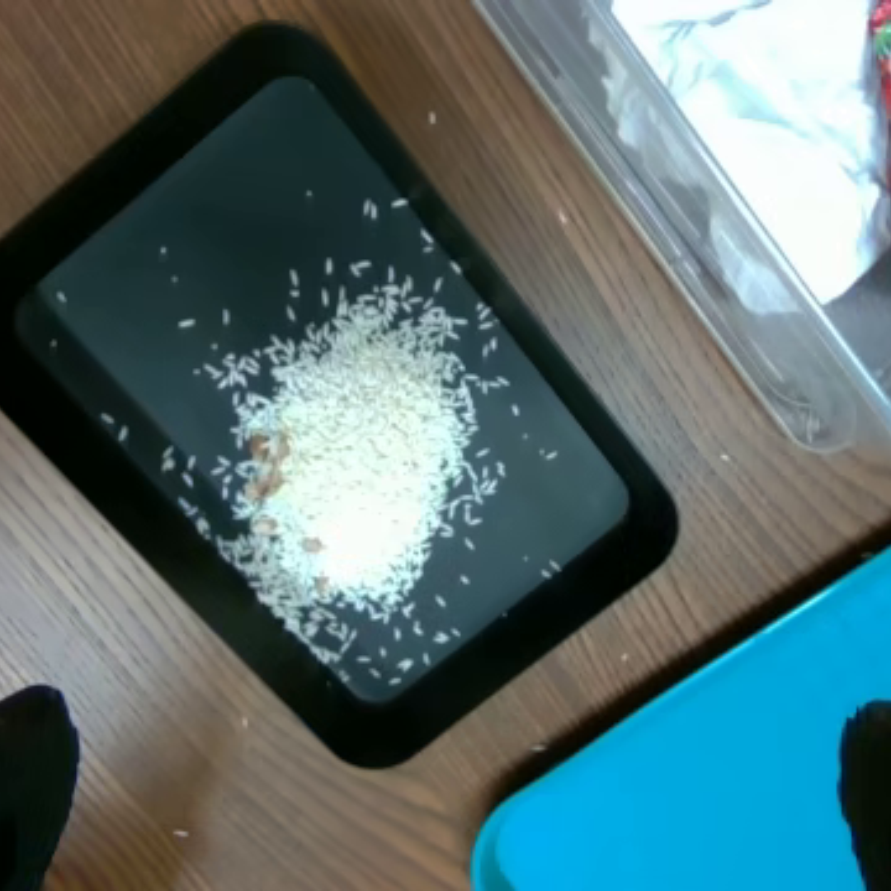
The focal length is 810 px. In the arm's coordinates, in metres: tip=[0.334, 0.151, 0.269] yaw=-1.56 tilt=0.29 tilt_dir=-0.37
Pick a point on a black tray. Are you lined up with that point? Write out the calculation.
Black tray: pixel (216, 206)
Spot straight below the gripper: (398, 407)
Offset right in the image ≈ -0.077 m
Offset up in the image ≈ 0.086 m
Image right, in the arm's axes = (cos(yaw), sin(yaw)) = (cos(-1.56), sin(-1.56)) = (0.011, -1.000)
Image up, in the arm's axes = (-sin(yaw), cos(yaw)) = (1.000, 0.011)
Move = offset right · image right + offset up · image up = -0.077 · (0.011, -1.000) + 0.086 · (1.000, 0.011) = (0.085, 0.078) m
Goal = tip + move = (0.334, 0.151) + (0.085, 0.078) = (0.419, 0.229) m
Distance to move = √(0.085² + 0.078²) = 0.115 m
Lined up (within 0.02 m)? 0.115 ≥ 0.02, so no
